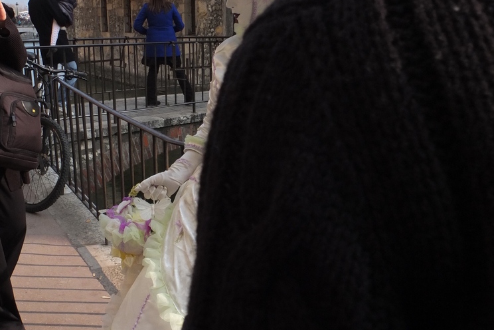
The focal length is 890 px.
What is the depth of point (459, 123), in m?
1.127
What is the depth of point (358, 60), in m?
1.128
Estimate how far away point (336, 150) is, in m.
1.126
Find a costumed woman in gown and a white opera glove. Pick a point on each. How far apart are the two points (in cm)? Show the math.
Costumed woman in gown: pixel (164, 232), depth ~ 244.5 cm
White opera glove: pixel (170, 177), depth ~ 245.2 cm
Offset across the image ~ 15.1 cm
Depth offset = 245.2 - 244.5 = 0.7 cm
Total distance = sqrt(offset across the image**2 + depth offset**2) = sqrt(15.1**2 + 0.7**2) = 15.1 cm
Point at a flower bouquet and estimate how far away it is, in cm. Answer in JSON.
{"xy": [131, 225], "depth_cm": 248.5}
